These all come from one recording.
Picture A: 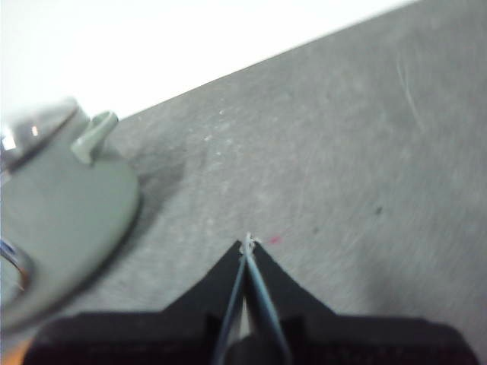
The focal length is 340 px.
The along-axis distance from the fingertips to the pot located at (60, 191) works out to eighteen centimetres.
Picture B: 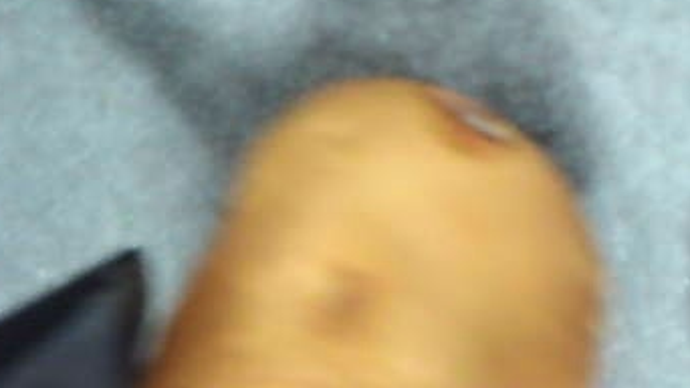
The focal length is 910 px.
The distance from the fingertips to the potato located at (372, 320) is three centimetres.
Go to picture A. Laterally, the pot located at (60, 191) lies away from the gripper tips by eighteen centimetres left.
